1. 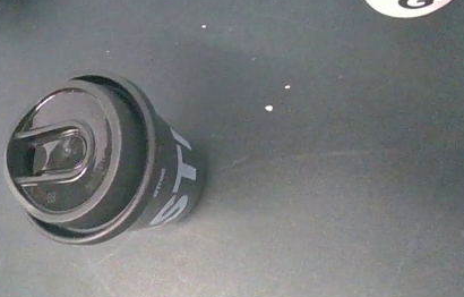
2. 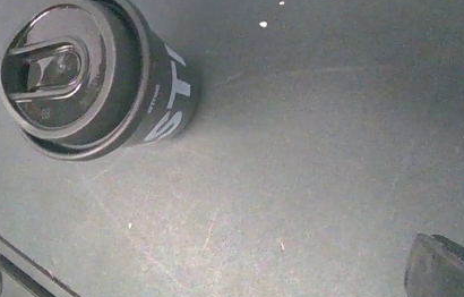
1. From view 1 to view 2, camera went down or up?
Down
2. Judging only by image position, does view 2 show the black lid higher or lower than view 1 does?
Higher
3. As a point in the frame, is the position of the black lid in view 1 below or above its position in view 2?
Below
